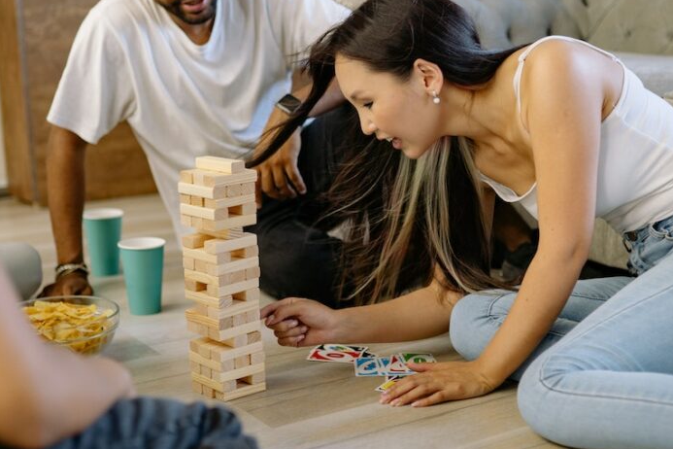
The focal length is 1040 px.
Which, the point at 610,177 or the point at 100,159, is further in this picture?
the point at 100,159

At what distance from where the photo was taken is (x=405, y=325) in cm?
202

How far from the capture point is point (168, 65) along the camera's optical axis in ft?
8.00

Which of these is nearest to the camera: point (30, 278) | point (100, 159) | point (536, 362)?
point (536, 362)

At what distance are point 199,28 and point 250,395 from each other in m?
0.99

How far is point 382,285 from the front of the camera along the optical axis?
2189 millimetres

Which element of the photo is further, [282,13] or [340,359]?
[282,13]

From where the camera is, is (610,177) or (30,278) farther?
(30,278)

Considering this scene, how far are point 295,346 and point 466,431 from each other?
1.49 ft

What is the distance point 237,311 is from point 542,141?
0.59m

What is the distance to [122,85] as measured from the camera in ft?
7.95

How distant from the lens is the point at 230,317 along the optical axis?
1801 mm

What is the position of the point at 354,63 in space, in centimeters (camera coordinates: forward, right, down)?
(176, 3, -27)

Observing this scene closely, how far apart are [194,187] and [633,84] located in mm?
775

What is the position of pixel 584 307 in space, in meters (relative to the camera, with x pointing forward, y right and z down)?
(1.92, 0.46, 0.15)

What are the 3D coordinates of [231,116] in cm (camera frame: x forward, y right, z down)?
(251, -25, -26)

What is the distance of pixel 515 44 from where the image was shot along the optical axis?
3274 mm

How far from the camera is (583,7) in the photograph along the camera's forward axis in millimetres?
3448

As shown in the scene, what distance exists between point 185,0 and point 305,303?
808mm

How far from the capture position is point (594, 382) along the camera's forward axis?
1478 mm

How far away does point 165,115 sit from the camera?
8.10 ft

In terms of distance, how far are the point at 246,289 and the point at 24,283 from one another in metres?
0.80

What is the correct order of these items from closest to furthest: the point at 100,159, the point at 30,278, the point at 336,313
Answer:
the point at 336,313 → the point at 30,278 → the point at 100,159
